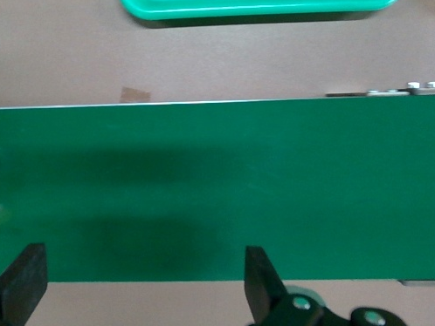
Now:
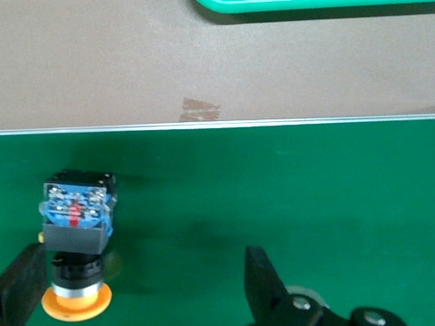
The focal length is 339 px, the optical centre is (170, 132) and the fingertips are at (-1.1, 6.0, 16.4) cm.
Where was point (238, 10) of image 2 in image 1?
[159, 18]
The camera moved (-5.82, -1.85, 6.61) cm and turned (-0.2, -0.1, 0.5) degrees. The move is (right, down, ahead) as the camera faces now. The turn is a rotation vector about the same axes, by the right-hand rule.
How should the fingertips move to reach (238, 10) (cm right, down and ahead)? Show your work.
Same point in image 1: (159, 18)
Lens distortion: small
Corrected for the turn = (159, 18) rotated by (0.2, 0.1, -0.5) degrees = (159, 17)
Shift in x = 159 - 238 = -79 px
Pixels from centre = 159 - 170 = -11 px
Depth = (focal length × move right - pixels from centre × move ahead) / shift = (339 × (-5.82) - (-11) × 6.61) / (-79) = (-1972.98 - (-72.71)) / (-79) = -1900.27 / (-79) = 24.1 cm
Right of the camera = (x - centre x) × depth / focal length = (238 - 170) × 24.1 / 339 = 4.8 cm
Down from the camera = (y - centre y) × depth / focal length = (10 - 132) × 24.1 / 339 = -8.7 cm
Offset = (right, down, depth) - fingertips = (4.8, -8.7, 24.1) - (-1.1, 6.0, 16.4) = (5.9, -14.7, 7.7) cm
Between the fingers? no
